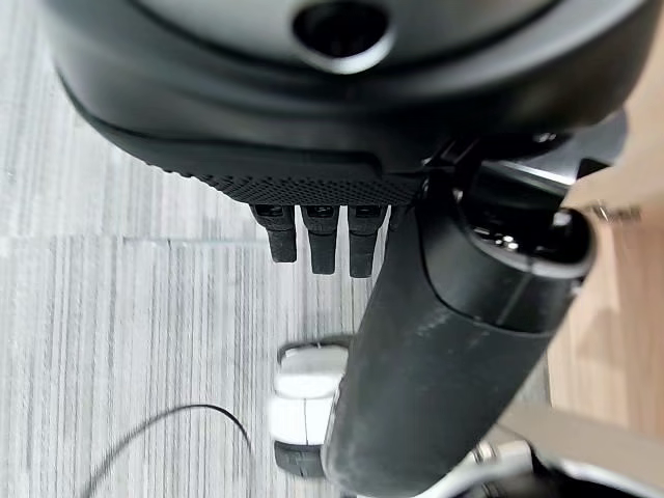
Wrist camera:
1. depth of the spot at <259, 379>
58.4 cm
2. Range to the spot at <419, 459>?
8.0 cm
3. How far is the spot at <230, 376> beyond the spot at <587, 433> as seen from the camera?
44.0 cm
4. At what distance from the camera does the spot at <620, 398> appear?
56.7 cm
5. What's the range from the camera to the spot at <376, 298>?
7.8 cm
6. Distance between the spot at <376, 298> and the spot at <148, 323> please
62.7 cm
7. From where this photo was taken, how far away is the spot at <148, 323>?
57.5 cm
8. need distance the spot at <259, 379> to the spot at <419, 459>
56.2 cm
